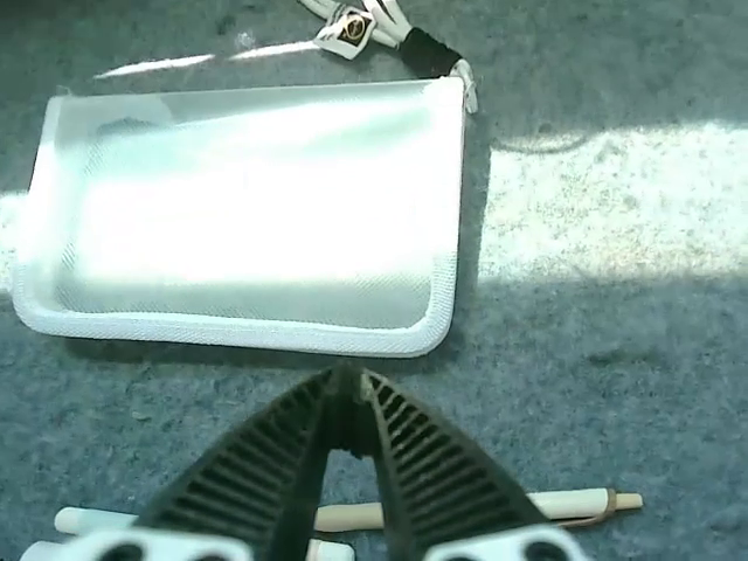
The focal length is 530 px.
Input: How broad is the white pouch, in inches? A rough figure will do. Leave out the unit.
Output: 5
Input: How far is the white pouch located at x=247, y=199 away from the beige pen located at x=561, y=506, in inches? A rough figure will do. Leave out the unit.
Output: 8
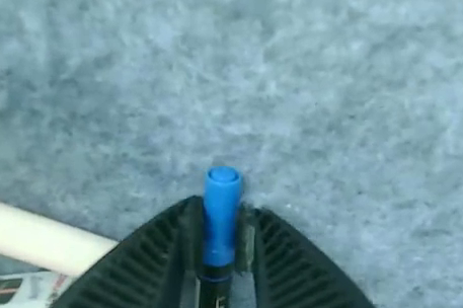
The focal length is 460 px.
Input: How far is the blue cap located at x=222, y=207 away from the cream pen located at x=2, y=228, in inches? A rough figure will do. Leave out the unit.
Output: 2
